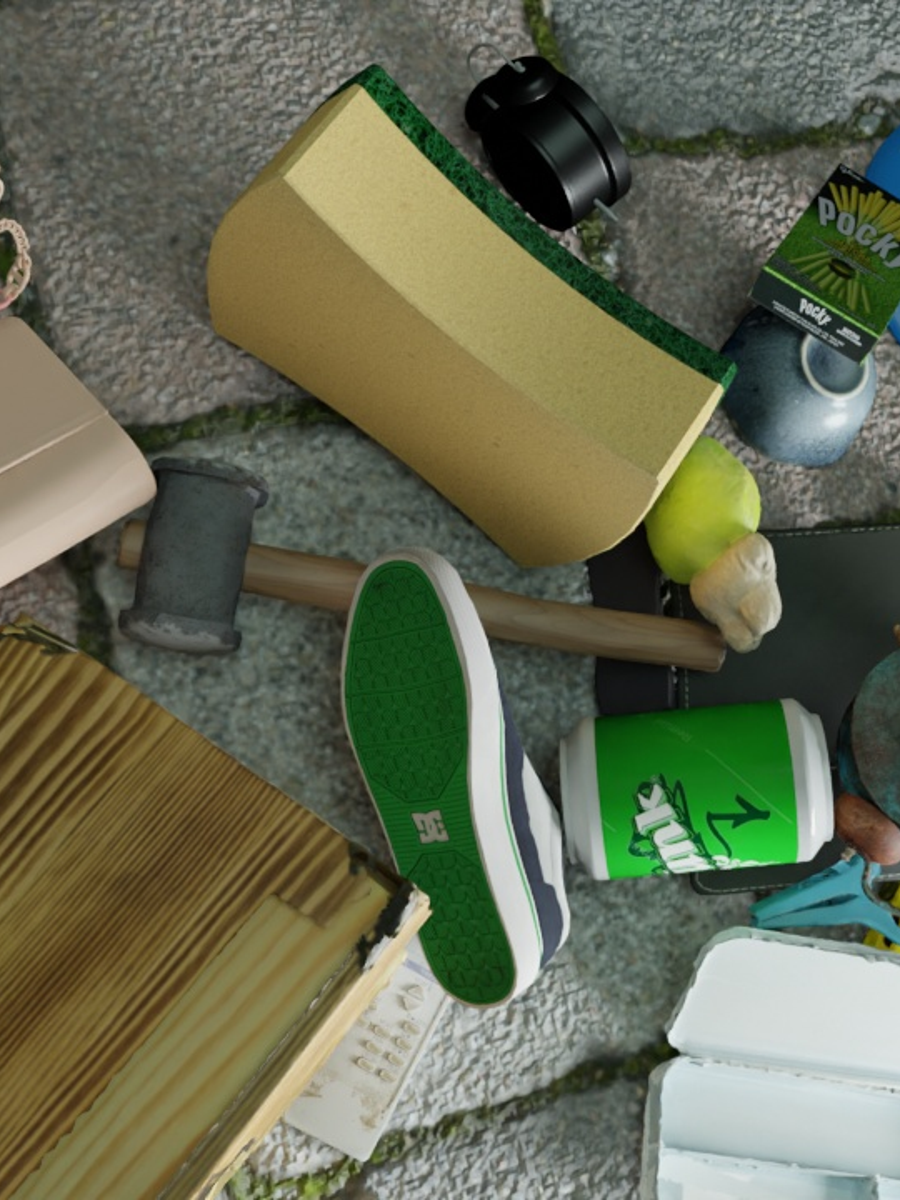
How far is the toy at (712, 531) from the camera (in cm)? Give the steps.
Opposite edges: (664, 487), (780, 618)
Actual span ≈ 9.5 cm
Span in pixels = √((780 - 664)² + (618 - 487)²) = 175 px
Focal length ≈ 1530 px
Depth = focal length · actual span / span in pixels = 1530 · 9.5 / 175 = 83.1 cm
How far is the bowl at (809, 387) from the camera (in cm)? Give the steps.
Opposite edges: (722, 348), (869, 415)
Actual span ≈ 10.0 cm
Span in pixels = √((869 - 722)² + (415 - 348)²) = 162 px
Depth = focal length · actual span / span in pixels = 1530 · 10.0 / 162 = 94.4 cm
